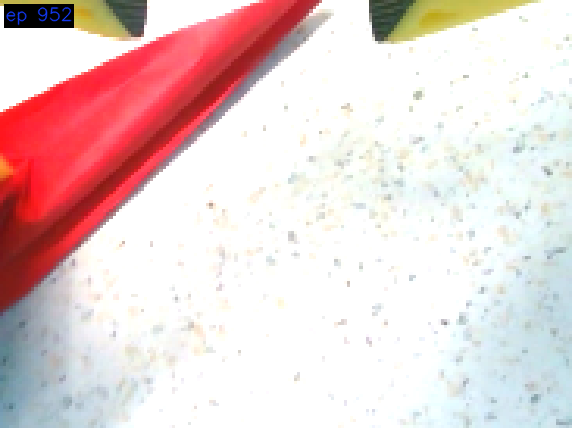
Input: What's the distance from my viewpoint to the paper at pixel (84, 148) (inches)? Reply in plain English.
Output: About 5.6 inches.
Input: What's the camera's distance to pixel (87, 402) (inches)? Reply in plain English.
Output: 5.6 inches.
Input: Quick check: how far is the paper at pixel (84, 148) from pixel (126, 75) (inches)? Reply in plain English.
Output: About 1.0 inches, straight-line.
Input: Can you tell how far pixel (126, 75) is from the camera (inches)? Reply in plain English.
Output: It's about 5.6 inches away.
